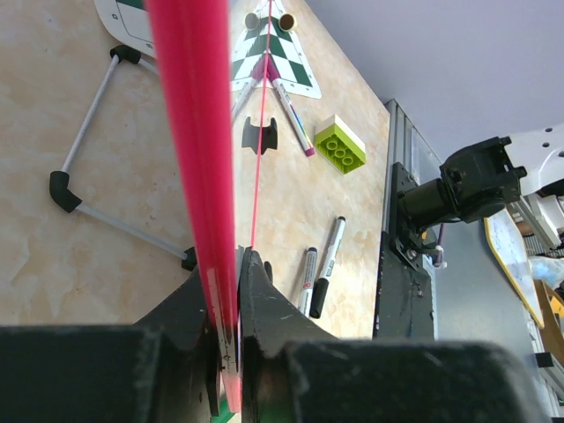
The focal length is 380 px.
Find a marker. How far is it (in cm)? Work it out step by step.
Position in the image: (274, 75)
Endpoints: (268, 65), (311, 155)
Apparent span = sqrt((311 - 268)^2 + (155 - 65)^2) = 100 px
Actual span: about 12.1 cm
Distance = focal length * actual span / apparent span = 380 * 12.1 / 100 = 46.0 cm
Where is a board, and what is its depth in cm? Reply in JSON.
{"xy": [502, 233], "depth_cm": 91.1}
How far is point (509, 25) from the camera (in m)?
0.635
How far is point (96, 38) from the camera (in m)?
0.297
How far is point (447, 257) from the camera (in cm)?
63.7
